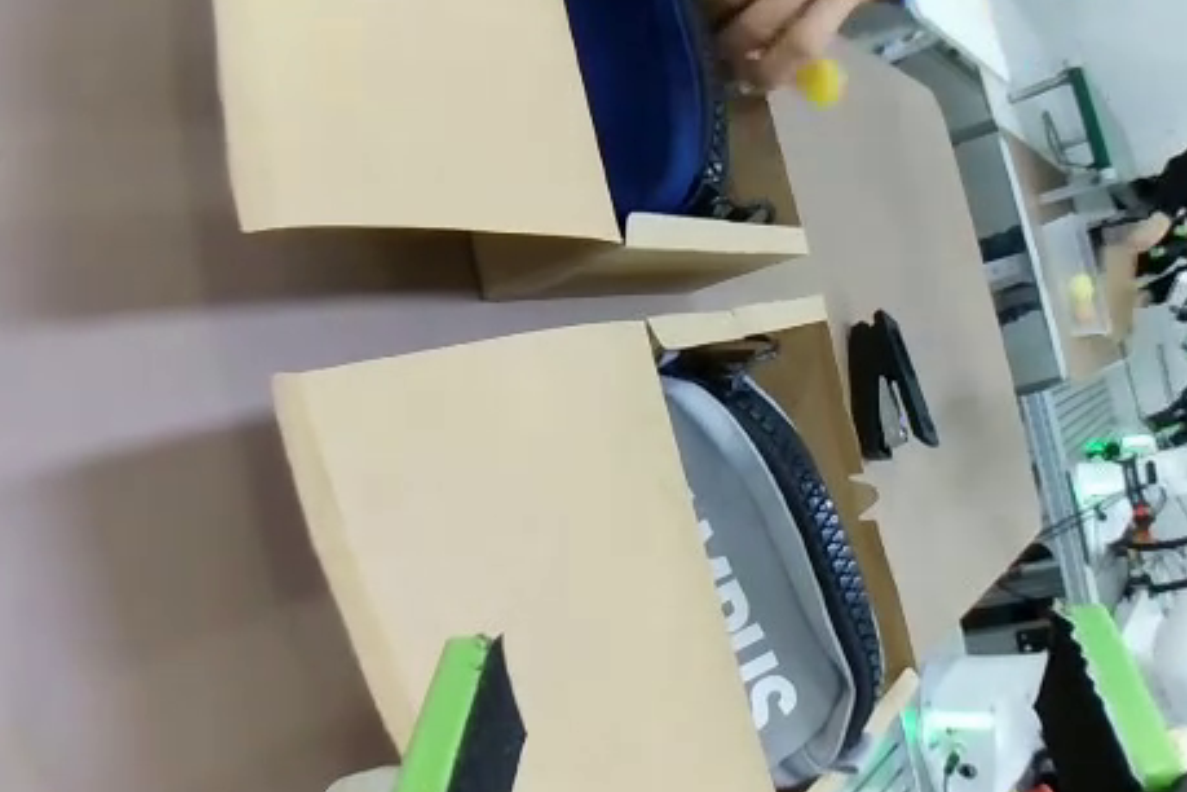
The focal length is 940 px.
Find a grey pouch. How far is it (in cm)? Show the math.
Pixel: (771, 573)
Opposite edges: (727, 367), (841, 760)
Apparent span = √((841 - 727)² + (760 - 367)²) = 409 px
Physical span ≈ 19.6 cm
Distance = focal length · physical span / apparent span = 940 · 19.6 / 409 = 45.0 cm
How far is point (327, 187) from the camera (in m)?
0.244
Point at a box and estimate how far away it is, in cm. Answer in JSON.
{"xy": [402, 3], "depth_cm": 28.8}
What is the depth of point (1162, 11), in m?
2.791
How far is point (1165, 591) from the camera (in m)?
2.499
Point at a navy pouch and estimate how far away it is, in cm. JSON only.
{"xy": [647, 58], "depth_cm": 45.1}
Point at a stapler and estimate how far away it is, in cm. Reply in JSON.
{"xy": [888, 381], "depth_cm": 77.7}
